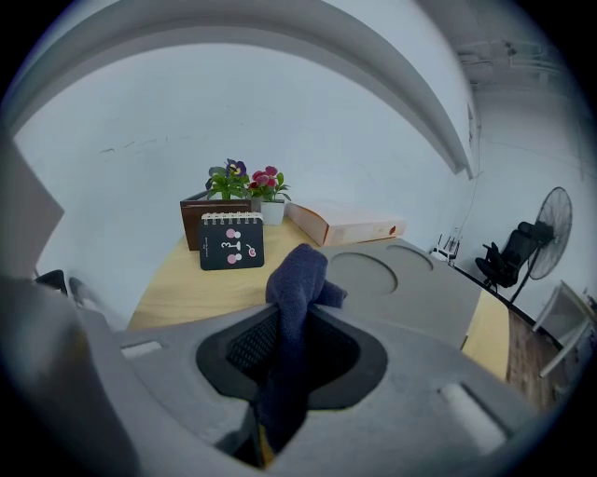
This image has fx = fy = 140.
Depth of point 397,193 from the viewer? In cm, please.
about 67.5 cm
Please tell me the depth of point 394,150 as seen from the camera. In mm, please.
about 553 mm
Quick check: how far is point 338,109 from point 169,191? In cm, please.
about 62.3 cm
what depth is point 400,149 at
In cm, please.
about 56.8 cm
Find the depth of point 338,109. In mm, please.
about 396 mm
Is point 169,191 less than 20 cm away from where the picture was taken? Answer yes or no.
no
